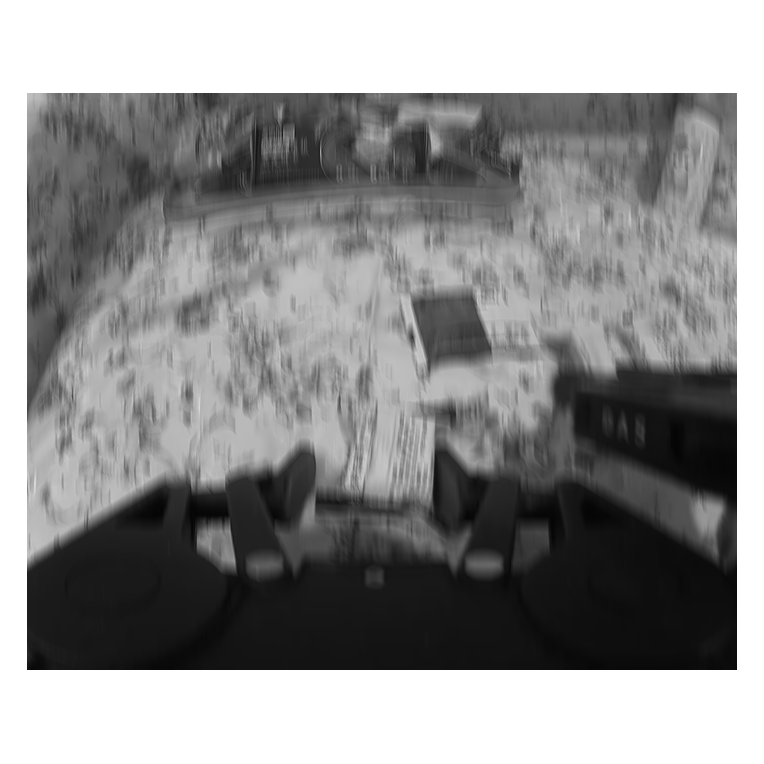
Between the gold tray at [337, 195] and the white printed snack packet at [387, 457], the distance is 195 millimeters.
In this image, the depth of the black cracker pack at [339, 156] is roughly 234 millimeters.
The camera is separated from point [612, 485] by 156 millimeters.
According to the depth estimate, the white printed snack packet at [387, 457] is 137 millimeters from the camera.
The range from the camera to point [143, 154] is 251 millimeters.
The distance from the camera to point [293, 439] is 168 millimeters.
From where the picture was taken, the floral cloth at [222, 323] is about 204 millimeters away.
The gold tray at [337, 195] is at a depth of 241 millimeters.
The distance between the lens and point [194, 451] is 161 millimeters.
